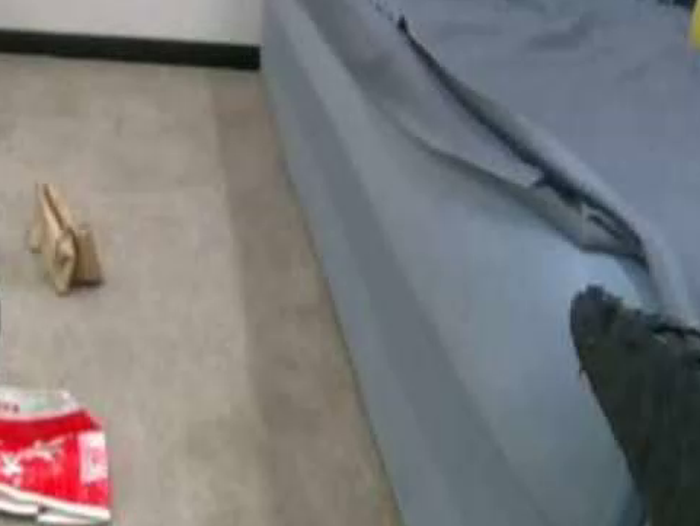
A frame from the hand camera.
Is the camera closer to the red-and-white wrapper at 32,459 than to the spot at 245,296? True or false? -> True
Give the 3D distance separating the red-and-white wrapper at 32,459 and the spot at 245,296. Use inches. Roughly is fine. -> 15 in
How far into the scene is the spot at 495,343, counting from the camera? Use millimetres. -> 450 mm
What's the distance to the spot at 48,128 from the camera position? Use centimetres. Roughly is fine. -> 131 cm
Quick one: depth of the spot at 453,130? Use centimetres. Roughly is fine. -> 55 cm
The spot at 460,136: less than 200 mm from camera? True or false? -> False
